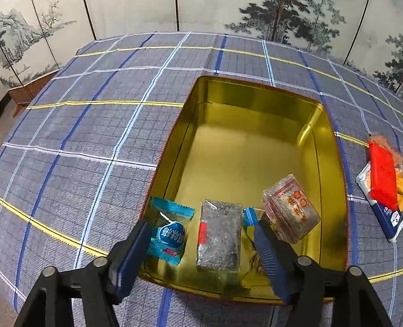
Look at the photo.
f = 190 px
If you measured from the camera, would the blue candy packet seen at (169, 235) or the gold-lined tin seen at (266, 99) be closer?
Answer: The blue candy packet
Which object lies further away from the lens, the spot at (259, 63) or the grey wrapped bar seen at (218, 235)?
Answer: The spot at (259, 63)
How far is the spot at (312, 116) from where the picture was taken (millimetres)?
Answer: Approximately 231 millimetres
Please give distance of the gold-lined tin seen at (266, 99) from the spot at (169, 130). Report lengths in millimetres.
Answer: Approximately 135 millimetres
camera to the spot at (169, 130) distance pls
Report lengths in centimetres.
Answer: Approximately 24.4 centimetres
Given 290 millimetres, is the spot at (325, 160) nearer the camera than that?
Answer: Yes
